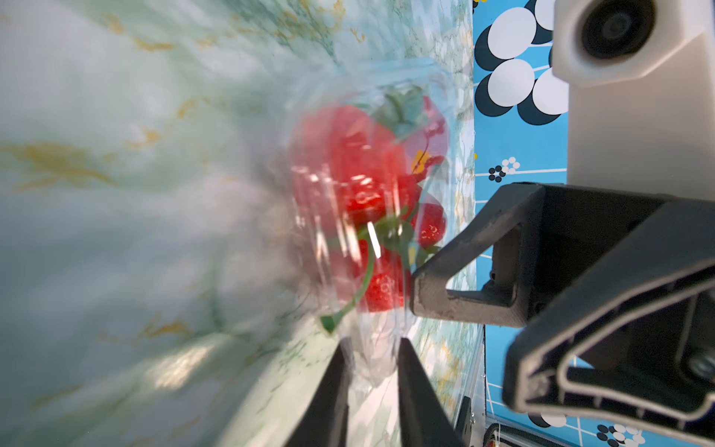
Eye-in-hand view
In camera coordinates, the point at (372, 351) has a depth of 9.7 cm.
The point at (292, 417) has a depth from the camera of 10.4 cm.
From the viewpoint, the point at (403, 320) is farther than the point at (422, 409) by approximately 4.3 cm.
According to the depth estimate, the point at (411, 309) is 10.0 cm from the camera.
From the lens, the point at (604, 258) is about 7.5 cm away.
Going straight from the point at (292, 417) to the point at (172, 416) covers 5.0 cm.
